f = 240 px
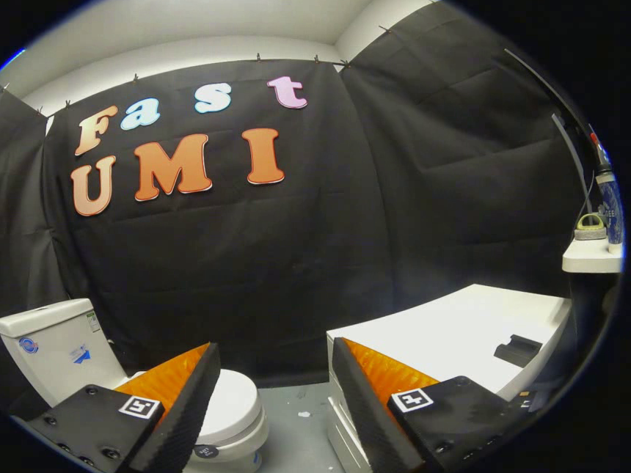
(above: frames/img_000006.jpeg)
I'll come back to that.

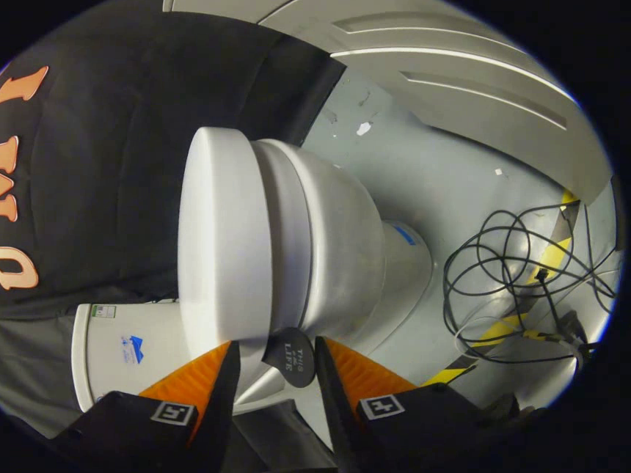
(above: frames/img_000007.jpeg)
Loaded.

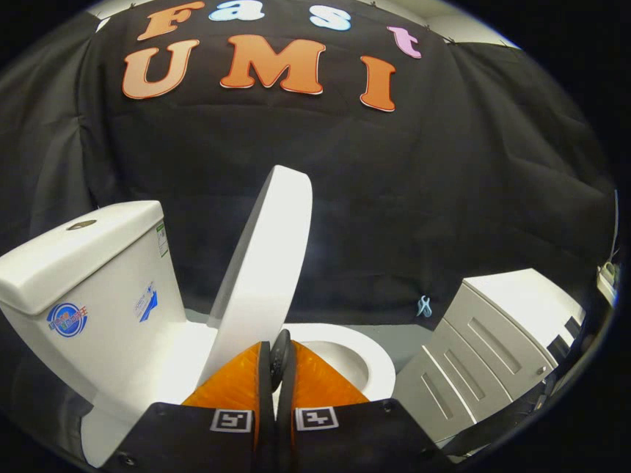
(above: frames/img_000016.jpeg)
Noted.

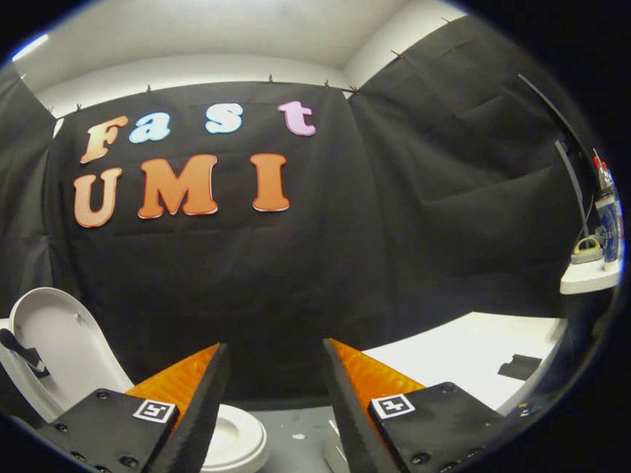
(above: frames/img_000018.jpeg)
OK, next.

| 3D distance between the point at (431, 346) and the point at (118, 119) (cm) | 200 |
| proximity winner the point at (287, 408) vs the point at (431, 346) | point at (431, 346) |
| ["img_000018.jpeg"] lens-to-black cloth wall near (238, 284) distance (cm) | 110 |
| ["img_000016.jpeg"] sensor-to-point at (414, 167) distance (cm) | 108 |
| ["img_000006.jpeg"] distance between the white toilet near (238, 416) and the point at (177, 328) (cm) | 91 |
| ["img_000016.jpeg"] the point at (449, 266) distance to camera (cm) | 142 |
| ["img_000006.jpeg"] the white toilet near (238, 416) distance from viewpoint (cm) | 39 |
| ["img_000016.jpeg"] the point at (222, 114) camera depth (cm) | 80 |
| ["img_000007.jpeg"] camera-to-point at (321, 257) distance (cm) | 17 |
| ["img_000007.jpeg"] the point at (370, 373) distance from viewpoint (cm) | 10 |
